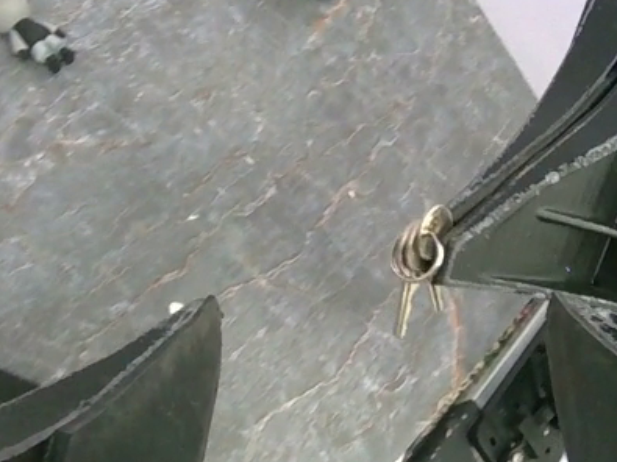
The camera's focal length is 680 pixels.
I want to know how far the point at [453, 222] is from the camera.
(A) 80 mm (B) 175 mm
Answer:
B
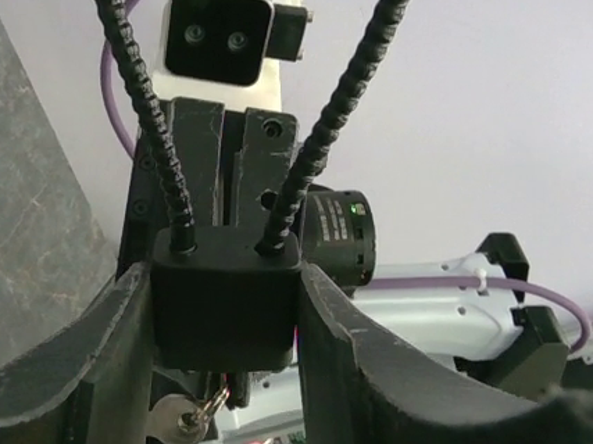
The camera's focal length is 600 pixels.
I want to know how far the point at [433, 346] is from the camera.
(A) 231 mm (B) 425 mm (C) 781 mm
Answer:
B
